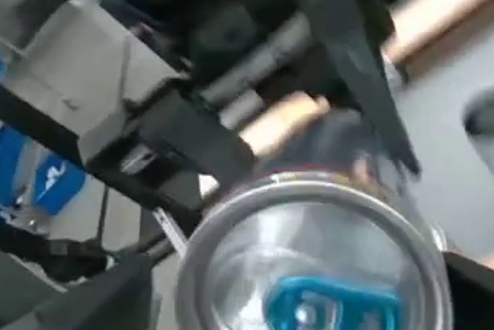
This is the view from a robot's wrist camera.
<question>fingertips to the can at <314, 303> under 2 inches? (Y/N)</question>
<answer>Y</answer>
